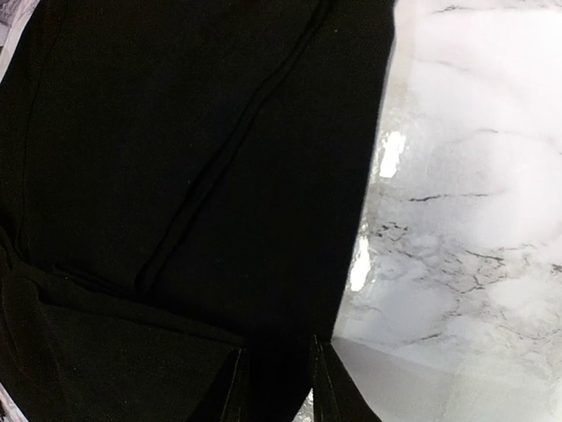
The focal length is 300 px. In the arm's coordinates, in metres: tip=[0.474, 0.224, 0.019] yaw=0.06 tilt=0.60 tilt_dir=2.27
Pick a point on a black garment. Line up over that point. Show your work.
Black garment: at (186, 141)
Spot straight below the gripper: (284, 354)
Gap right in the image ≈ -0.039 m
Gap up in the image ≈ 0.079 m
Image right, in the arm's axes = (cos(yaw), sin(yaw)) = (cos(0.06), sin(0.06)) = (0.998, 0.060)
Image up, in the arm's axes = (-sin(yaw), cos(yaw)) = (-0.060, 0.998)
Move = gap right × image right + gap up × image up = -0.039 × (0.998, 0.060) + 0.079 × (-0.060, 0.998) = (-0.044, 0.077) m
New position = tip + move = (0.474, 0.224) + (-0.044, 0.077) = (0.430, 0.301) m
Length of the move = √((-0.044)² + 0.077²) = 0.089 m
Already lined up (within 0.02 m)? 0.089 ≥ 0.02, so no
